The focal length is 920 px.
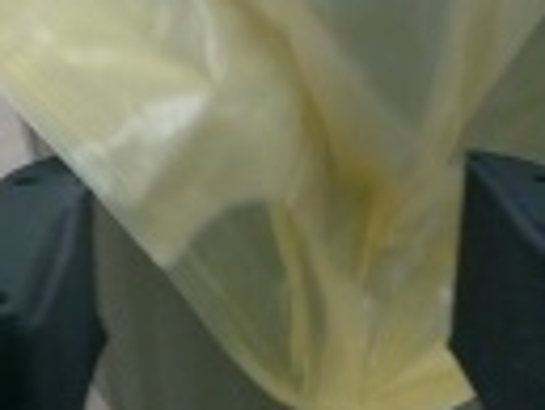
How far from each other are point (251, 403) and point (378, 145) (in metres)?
0.13

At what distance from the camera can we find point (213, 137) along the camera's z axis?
95 millimetres

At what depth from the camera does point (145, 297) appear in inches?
8.21

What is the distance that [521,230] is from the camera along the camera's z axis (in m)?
0.09

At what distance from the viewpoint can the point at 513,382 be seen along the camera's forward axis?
0.09 m

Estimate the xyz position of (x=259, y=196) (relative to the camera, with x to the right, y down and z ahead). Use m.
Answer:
(-0.002, -0.001, 0.120)

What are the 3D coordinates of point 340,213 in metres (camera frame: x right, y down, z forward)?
(0.008, 0.001, 0.114)

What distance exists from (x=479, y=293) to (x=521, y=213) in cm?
1.2

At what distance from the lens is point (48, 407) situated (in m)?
0.08

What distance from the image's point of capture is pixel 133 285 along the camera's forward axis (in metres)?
0.21

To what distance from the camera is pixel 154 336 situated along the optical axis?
219mm

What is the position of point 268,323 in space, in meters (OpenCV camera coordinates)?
(-0.001, 0.017, 0.136)

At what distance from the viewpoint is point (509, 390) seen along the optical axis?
9.1 cm

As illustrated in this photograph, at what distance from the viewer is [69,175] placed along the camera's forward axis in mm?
93
